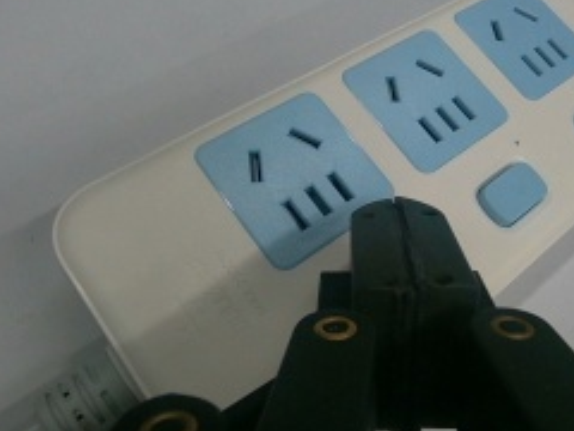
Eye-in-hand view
Out of the point at (529, 257) and the point at (269, 77), closest to the camera is the point at (529, 257).
In the comparison between the point at (101, 10) and the power strip at (364, 175), the closer to the camera is the power strip at (364, 175).
The vector from the power strip at (364, 175) to the point at (297, 219) has a length of 0.019 m.
The depth of the point at (402, 56) minus the depth of the point at (297, 219) comes out to 0.021 m.
In terms of distance to the camera, between the point at (41, 417) and the point at (371, 300) the larger belongs to the point at (41, 417).
The real-world distance between the point at (529, 257) and the point at (269, 77) is approximately 0.094 m.
Measured point to point, the point at (41, 417) and the point at (101, 10) are 0.119 m apart.
